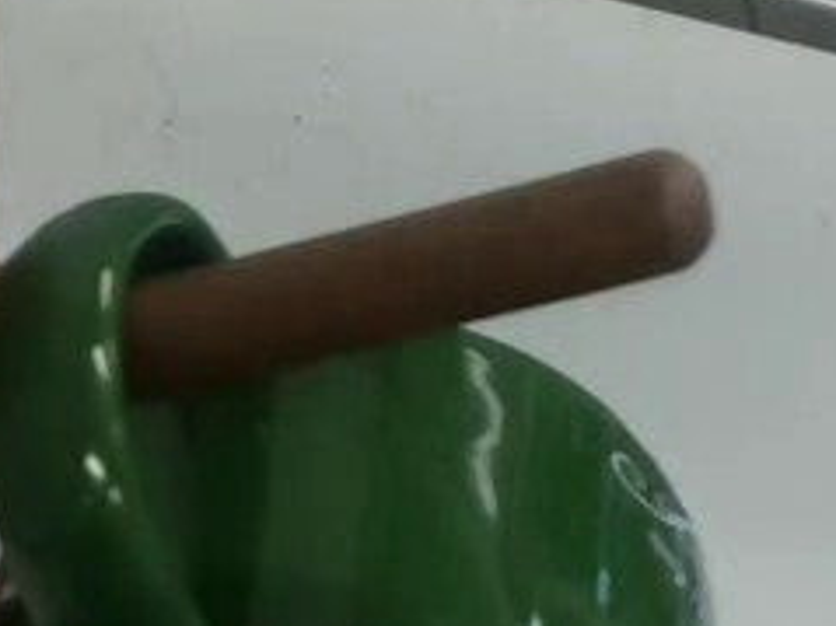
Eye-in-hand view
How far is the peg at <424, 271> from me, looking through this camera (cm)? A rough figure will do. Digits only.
16

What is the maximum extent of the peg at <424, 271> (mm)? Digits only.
46

